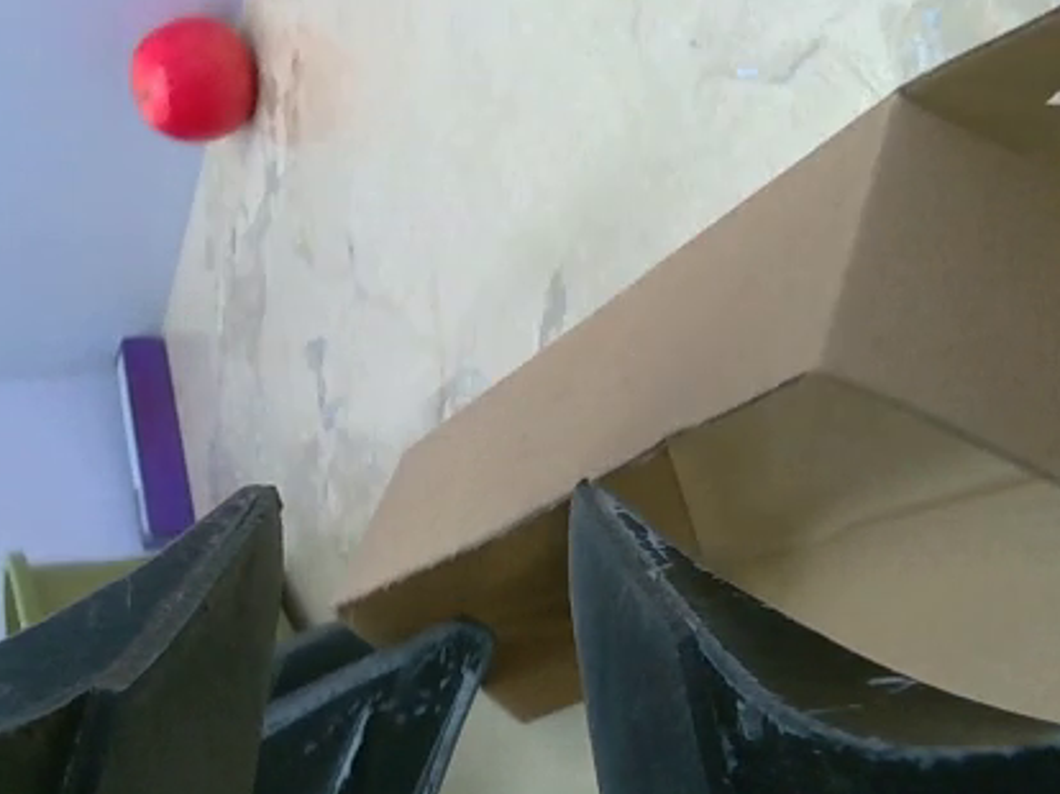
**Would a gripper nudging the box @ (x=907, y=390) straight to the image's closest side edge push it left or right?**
right

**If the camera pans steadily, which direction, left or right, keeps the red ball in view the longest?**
left

